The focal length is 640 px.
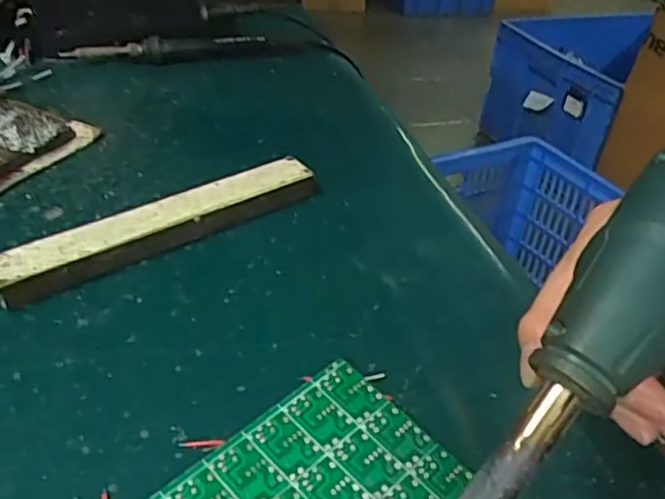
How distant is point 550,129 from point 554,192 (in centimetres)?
57.2

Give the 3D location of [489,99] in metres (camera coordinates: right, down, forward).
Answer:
(0.460, -0.439, 1.868)

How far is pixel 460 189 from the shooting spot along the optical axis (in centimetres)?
114.4

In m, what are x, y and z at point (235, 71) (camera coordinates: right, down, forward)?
(-0.087, -0.161, 0.581)

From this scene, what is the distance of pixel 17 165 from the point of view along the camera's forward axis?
43.1 cm

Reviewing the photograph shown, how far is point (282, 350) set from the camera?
32.6 centimetres

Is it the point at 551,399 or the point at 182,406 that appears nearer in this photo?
the point at 551,399

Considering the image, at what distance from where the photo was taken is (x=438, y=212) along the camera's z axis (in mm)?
428

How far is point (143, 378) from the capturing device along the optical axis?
0.31 metres

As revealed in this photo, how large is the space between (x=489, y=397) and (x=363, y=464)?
84mm

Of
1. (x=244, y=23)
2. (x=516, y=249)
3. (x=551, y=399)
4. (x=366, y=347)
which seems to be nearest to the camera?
(x=551, y=399)

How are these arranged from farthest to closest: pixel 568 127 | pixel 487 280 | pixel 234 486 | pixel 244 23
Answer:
pixel 568 127
pixel 244 23
pixel 487 280
pixel 234 486

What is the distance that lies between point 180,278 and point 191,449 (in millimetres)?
115

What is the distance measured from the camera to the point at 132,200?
1.394 ft

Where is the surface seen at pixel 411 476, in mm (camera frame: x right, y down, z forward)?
(31, 90, 253)

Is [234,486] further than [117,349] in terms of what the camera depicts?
No

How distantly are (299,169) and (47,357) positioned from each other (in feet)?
0.64

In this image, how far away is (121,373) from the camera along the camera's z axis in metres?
0.31

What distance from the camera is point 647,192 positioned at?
199 millimetres

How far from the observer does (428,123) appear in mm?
2044

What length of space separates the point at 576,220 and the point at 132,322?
0.97m

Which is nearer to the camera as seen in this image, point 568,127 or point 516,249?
point 516,249

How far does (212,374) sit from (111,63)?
37.0cm
